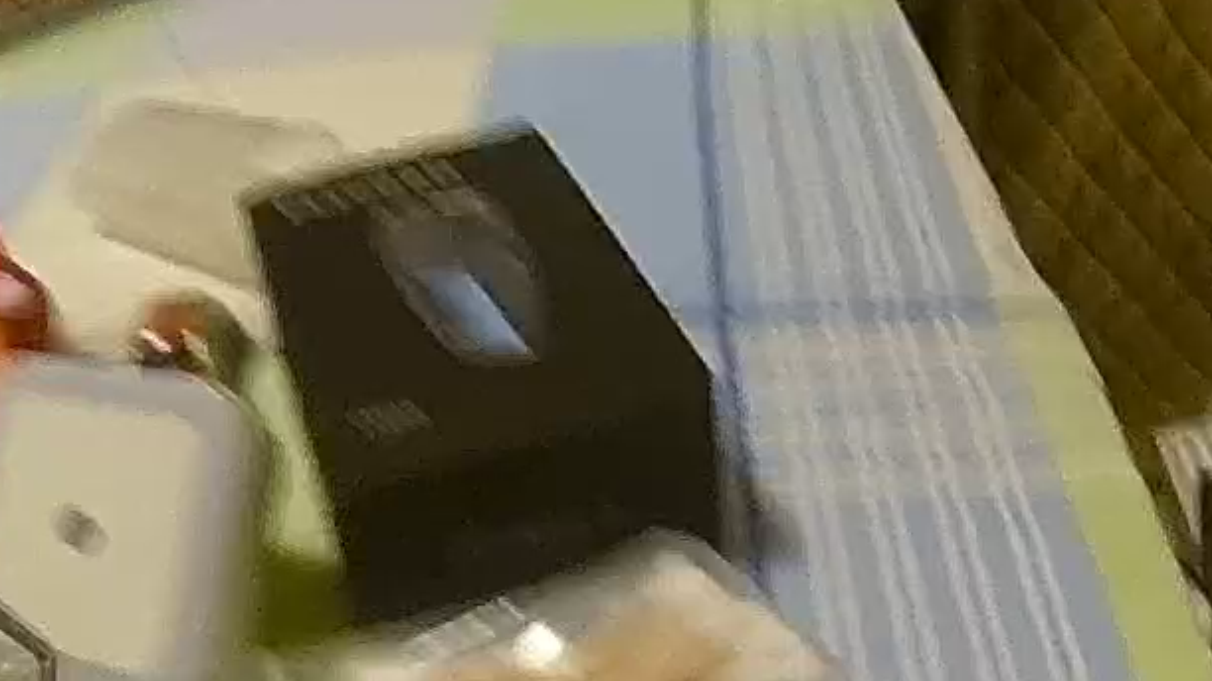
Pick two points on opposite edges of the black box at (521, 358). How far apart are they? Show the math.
Physical size ≈ 7.8 cm
Edge pixels: (303, 411), (677, 321)
Size in the image = √((677 - 303)² + (411 - 321)²) = 385 px
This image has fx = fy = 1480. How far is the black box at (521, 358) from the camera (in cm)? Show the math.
Distance from the camera = focal length × physical size / size in the image = 1480 × 7.8 / 385 = 30.0 cm
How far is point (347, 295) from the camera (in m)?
0.32
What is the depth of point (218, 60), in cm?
53.3
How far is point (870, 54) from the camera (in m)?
0.48
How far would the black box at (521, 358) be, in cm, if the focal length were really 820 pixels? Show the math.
Distance from the camera = focal length × physical size / size in the image = 820 × 7.8 / 385 = 16.6 cm
